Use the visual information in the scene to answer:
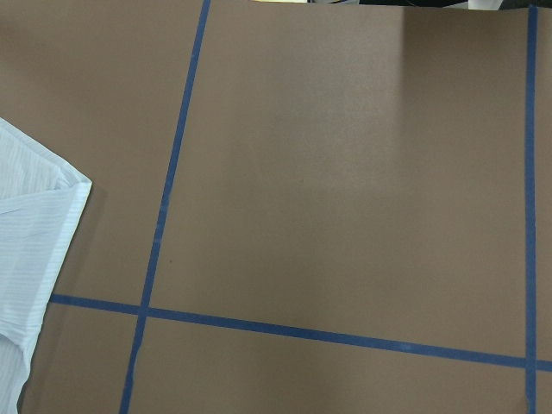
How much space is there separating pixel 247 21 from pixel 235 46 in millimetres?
38

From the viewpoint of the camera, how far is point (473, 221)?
0.425 metres

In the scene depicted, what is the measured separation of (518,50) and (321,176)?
0.276 metres

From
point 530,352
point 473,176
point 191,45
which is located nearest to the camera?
point 530,352

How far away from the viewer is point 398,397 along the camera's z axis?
393mm

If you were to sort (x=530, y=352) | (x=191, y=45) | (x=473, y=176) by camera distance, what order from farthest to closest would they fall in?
(x=191, y=45), (x=473, y=176), (x=530, y=352)

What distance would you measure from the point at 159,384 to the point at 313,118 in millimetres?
339

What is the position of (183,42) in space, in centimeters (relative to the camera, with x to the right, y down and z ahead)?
(-12.1, -21.0, 51.3)

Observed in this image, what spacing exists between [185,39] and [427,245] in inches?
15.31

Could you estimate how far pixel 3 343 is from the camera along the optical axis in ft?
1.447

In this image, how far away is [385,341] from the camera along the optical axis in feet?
1.333

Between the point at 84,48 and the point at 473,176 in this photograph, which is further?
the point at 84,48

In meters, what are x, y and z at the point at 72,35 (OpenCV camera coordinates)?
(-0.274, -0.228, 0.533)

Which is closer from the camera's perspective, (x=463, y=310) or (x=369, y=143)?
(x=463, y=310)

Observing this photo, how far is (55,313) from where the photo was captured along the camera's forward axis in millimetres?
448

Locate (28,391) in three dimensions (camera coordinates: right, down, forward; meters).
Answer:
(-0.269, 0.201, 0.429)

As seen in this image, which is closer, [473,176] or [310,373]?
[310,373]

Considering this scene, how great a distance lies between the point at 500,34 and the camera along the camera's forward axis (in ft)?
1.547

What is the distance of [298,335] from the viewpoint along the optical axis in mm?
416

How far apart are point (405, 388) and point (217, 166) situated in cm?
31.0

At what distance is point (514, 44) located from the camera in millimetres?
467

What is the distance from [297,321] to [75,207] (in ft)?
0.935

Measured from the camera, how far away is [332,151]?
460 millimetres
